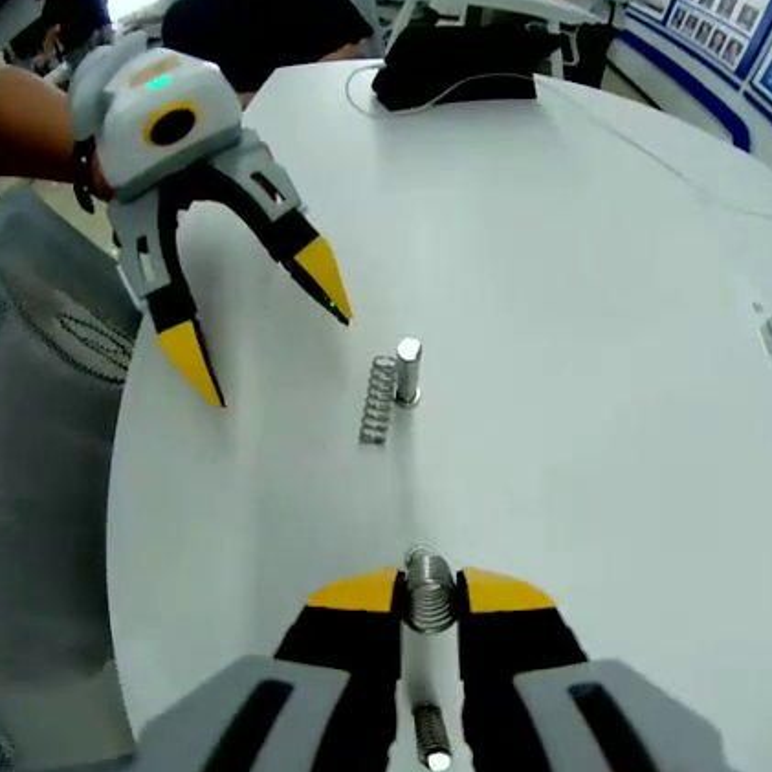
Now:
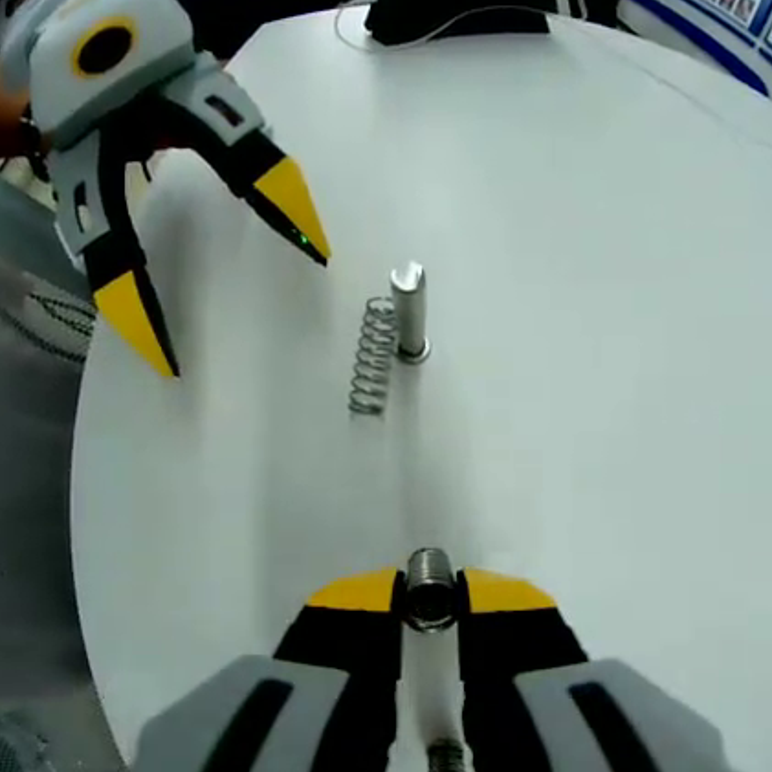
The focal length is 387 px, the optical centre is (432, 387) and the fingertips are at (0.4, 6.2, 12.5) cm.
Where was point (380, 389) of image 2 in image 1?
[382, 426]
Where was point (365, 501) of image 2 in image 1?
[366, 514]
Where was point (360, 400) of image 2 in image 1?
[367, 433]
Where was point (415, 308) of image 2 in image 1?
[411, 371]
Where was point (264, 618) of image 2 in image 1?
[265, 620]
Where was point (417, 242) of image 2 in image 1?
[414, 294]
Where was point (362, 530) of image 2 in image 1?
[361, 539]
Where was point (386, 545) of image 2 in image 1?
[383, 550]
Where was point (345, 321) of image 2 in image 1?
[358, 369]
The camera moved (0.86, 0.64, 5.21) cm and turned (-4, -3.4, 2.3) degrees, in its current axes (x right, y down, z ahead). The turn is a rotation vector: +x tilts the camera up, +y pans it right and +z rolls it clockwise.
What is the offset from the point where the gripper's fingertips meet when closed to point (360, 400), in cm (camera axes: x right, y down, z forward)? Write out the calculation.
Match in image 1: (367, 433)
Lens distortion: small
Corrected for the turn = (367, 433) rotated by (4, 3.4, -2.3) degrees = (392, 408)
Shift in x = 392 − 360 = 32 px
Pixels from centre = 392 − 432 = -40 px
Depth = (focal length × move right − pixels from centre × move ahead) / shift = (387 × 0.86 − (-40) × 5.21) / 32 = (332.82 − (-208.4)) / 32 = 541.22 / 32 = 16.9 cm
Right of the camera = (x − centre x) × depth / focal length = (360 − 432) × 16.9 / 387 = -3.1 cm
Down from the camera = (y − centre y) × depth / focal length = (400 − 387) × 16.9 / 387 = 0.6 cm
Offset = (right, down, depth) − fingertips = (-3.1, 0.6, 16.9) − (0.4, 6.2, 12.5) = (-3.5, -5.6, 4.4) cm
Would the fingertips close on that exact spot? no
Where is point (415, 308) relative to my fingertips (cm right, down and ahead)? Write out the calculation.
Match in image 1: (411, 371)
Lens distortion: small
Corrected for the turn = (411, 371) rotated by (4, 3.4, -2.3) degrees = (433, 344)
Shift in y = 344 − 308 = 36 px
Pixels from centre = 344 − 387 = -43 px
Depth = (focal length × move down − pixels from centre × move ahead) / shift = (387 × 0.64 − (-43) × 5.21) / 36 = (247.68 − (-224.03)) / 36 = 471.71 / 36 = 13.1 cm
Right of the camera = (x − centre x) × depth / focal length = (415 − 432) × 13.1 / 387 = -0.6 cm
Down from the camera = (y − centre y) × depth / focal length = (308 − 387) × 13.1 / 387 = -2.7 cm
Offset = (right, down, depth) − fingertips = (-0.6, -2.7, 13.1) − (0.4, 6.2, 12.5) = (-1.0, -8.9, 0.6) cm
Would the fingertips close on that exact spot? no
